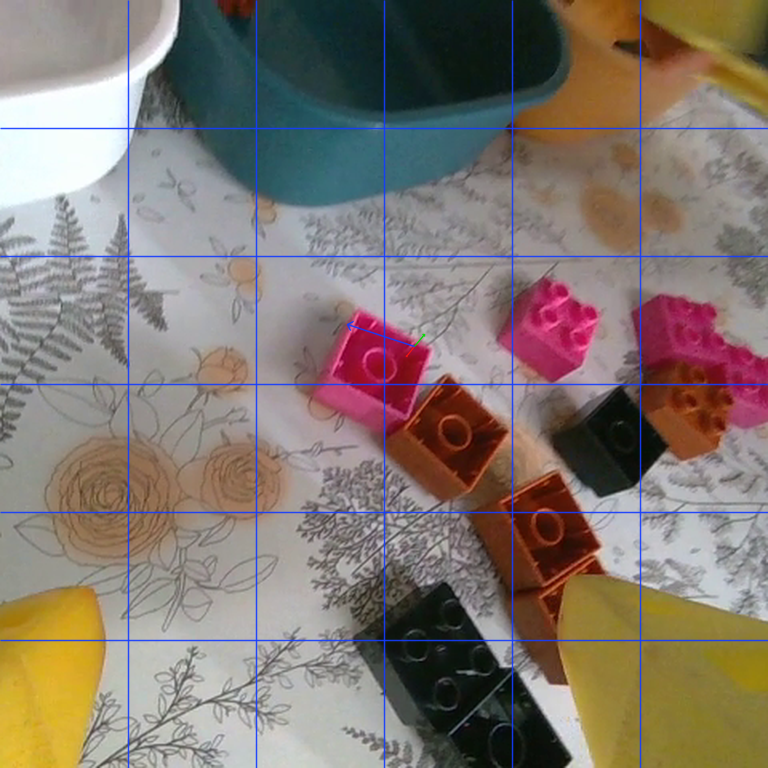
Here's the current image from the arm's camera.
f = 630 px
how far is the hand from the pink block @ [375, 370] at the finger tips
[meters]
0.139

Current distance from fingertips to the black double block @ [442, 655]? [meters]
0.113

